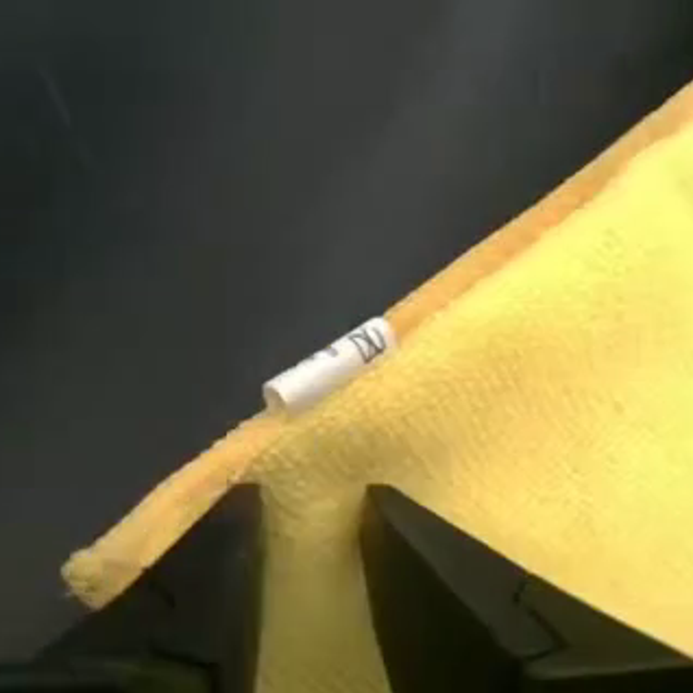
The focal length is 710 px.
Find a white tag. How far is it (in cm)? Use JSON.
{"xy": [334, 367], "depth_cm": 11.2}
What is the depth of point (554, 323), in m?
0.12
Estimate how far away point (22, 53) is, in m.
0.13
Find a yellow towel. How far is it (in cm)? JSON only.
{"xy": [648, 402], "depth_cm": 12.3}
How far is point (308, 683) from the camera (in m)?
0.10
